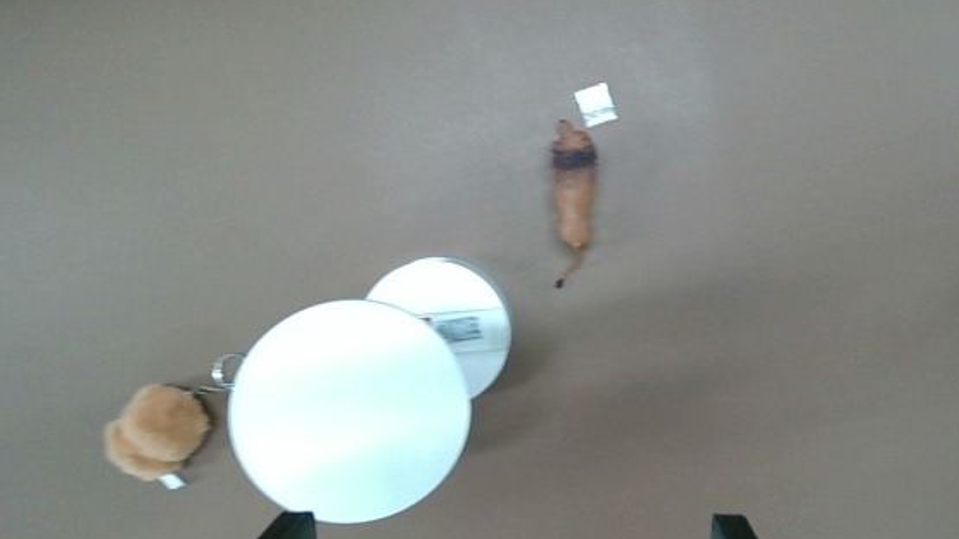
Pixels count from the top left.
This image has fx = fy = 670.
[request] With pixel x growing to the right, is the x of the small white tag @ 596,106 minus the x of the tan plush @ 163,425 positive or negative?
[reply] positive
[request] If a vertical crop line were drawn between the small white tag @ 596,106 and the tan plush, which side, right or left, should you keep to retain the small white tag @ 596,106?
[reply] right
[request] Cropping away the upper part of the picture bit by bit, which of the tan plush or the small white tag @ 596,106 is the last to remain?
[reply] the tan plush
